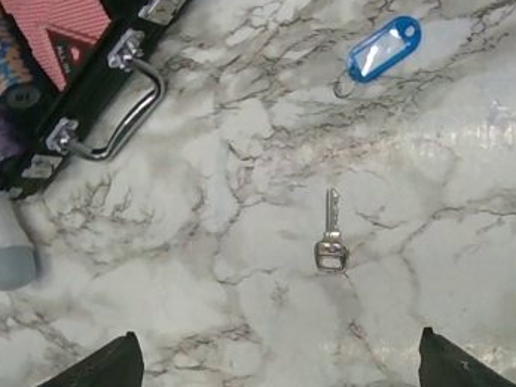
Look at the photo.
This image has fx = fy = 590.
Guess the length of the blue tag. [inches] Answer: Approx. 1.9 inches
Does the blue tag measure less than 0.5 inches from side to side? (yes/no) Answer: No
